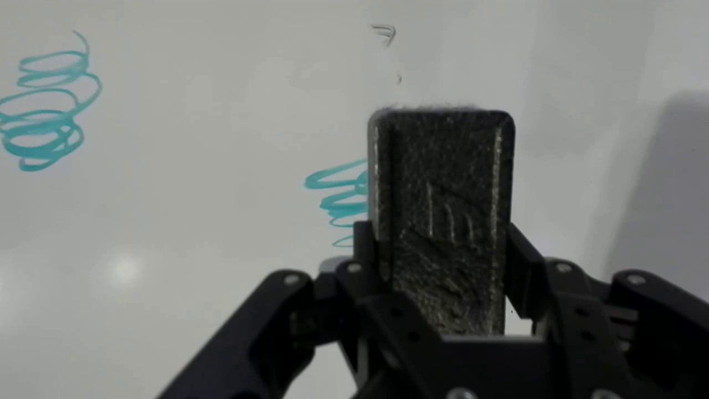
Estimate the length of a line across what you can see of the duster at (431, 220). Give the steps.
Actual span ≈ 4.9 cm
Opposite edges: (369, 219), (510, 223)
Span in the image = sqrt((510 - 369)^2 + (223 - 219)^2) = 141 px
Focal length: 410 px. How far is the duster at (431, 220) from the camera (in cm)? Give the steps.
Distance from the camera = focal length * actual span / span in the image = 410 * 4.9 / 141 = 14.2 cm
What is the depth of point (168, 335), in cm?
29.5
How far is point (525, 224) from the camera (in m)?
0.282
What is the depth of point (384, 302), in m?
0.099
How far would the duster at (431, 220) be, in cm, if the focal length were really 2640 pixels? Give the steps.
Distance from the camera = focal length * actual span / span in the image = 2640 * 4.9 / 141 = 91.7 cm
